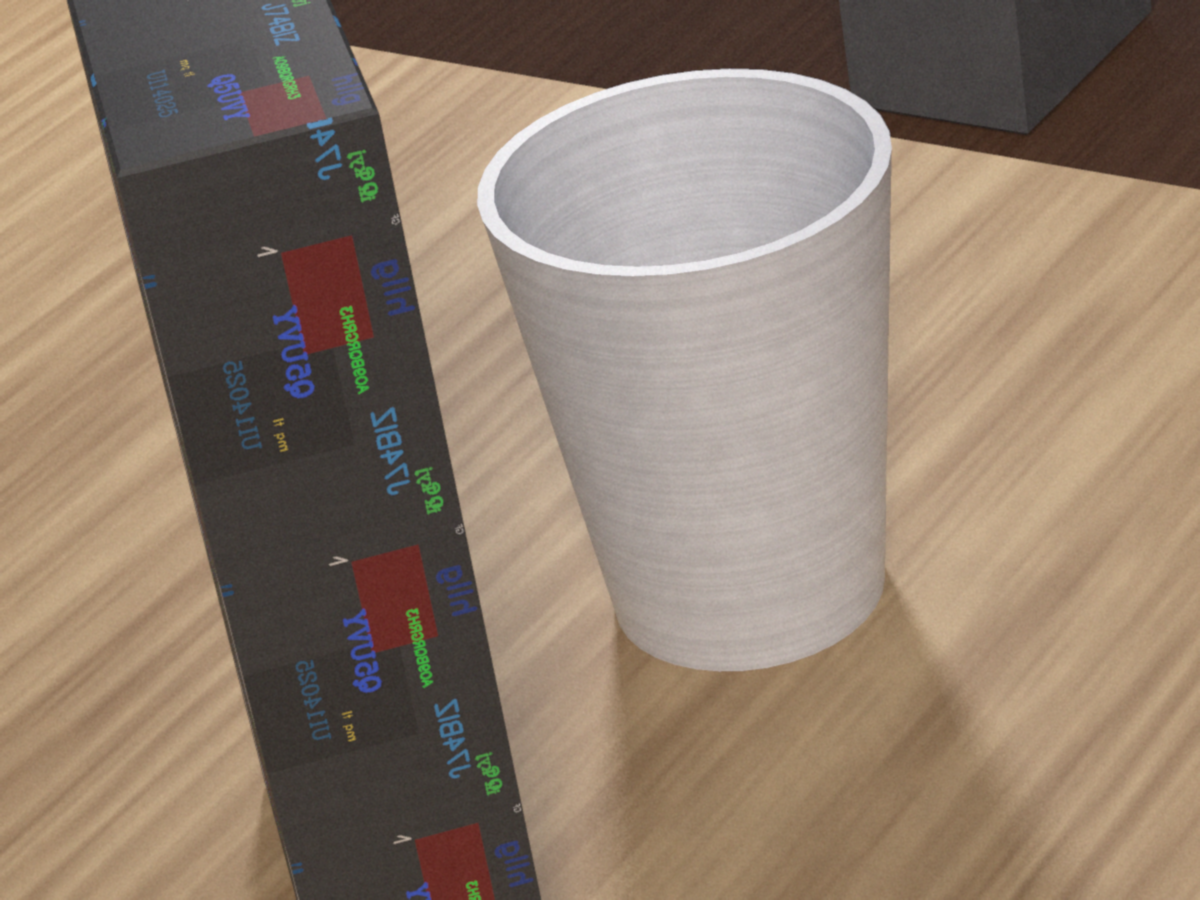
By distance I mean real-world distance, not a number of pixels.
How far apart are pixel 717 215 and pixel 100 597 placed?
15.2 centimetres

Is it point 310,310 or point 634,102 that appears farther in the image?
point 634,102

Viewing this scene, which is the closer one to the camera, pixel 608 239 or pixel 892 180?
pixel 608 239

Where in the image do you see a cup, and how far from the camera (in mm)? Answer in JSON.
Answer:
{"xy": [713, 359], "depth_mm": 642}

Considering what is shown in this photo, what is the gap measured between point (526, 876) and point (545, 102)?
0.34 m

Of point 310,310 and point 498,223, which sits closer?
point 310,310

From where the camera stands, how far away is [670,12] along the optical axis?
2.47 meters

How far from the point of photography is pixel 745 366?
64.4cm

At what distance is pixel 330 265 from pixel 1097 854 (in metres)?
0.19

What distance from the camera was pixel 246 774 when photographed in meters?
0.69

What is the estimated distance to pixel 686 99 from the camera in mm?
693

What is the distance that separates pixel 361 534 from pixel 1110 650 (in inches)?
7.09

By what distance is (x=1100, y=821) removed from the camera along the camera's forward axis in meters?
0.64

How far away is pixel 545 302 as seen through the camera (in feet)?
2.12

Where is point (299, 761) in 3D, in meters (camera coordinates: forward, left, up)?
(0.576, 0.048, -0.049)

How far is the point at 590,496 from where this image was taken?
0.68 metres

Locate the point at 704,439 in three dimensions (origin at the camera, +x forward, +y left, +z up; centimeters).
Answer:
(65.4, -1.9, 0.2)

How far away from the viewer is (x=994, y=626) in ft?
2.26
